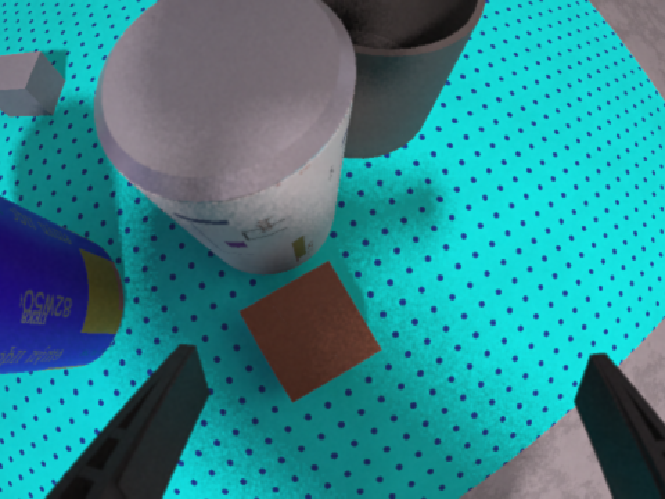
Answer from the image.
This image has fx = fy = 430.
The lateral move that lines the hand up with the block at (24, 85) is 0.20 m to the left.
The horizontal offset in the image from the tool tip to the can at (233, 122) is 0.03 m to the left.
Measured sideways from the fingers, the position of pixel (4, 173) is 0.23 m to the left.
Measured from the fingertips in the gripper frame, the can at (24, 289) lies 0.12 m to the left, 0.01 m up and 0.02 m forward.
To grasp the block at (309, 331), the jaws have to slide left.
